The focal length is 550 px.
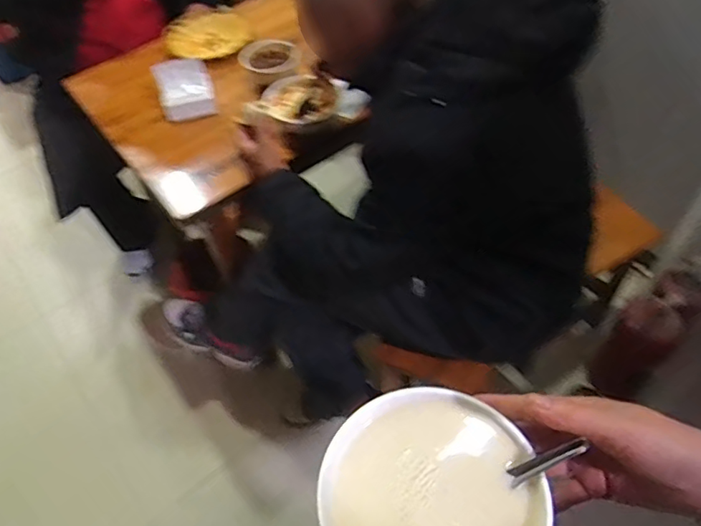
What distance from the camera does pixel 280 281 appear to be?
105.0 centimetres

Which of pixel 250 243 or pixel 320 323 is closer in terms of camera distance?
pixel 250 243

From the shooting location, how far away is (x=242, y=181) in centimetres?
108.5

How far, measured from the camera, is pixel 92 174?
5.542 ft

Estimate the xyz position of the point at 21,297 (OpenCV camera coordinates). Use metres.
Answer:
(-1.077, 0.114, 1.790)

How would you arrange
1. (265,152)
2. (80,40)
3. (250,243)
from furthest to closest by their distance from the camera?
1. (80,40)
2. (250,243)
3. (265,152)

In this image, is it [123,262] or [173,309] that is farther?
[123,262]

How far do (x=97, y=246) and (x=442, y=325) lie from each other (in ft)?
4.73

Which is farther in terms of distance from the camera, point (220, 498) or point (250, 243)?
point (220, 498)

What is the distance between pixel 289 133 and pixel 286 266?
27.6 cm

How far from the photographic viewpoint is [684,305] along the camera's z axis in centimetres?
126.6

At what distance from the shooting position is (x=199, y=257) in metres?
1.42

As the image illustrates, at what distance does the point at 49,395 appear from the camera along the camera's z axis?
1.56 meters

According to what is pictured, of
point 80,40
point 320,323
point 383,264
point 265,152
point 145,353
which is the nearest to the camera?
point 383,264

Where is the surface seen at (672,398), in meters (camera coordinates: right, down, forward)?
(0.945, 0.396, 1.606)

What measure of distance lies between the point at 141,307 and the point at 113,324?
0.10m

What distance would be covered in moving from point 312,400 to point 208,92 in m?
0.78

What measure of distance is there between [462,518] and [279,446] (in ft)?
3.83

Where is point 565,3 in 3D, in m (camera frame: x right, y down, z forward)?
(0.292, -0.353, 0.745)

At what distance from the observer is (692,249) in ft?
4.22

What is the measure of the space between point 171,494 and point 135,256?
770 millimetres

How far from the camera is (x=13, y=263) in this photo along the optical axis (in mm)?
1887

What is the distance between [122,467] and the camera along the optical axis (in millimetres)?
1446
